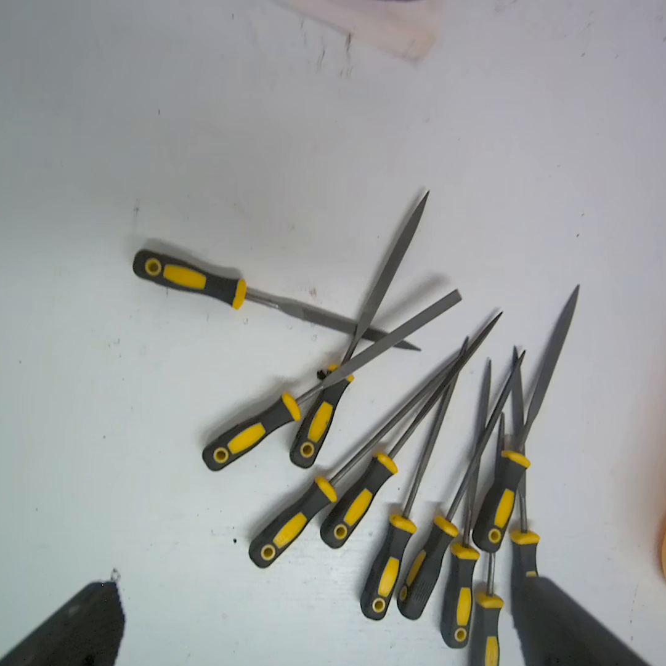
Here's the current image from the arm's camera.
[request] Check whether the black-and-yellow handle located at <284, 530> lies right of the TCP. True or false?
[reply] False
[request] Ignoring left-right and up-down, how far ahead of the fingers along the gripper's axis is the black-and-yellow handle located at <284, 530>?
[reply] 114 mm
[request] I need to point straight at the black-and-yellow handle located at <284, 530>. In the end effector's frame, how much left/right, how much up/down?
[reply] Left 21 mm; down 103 mm
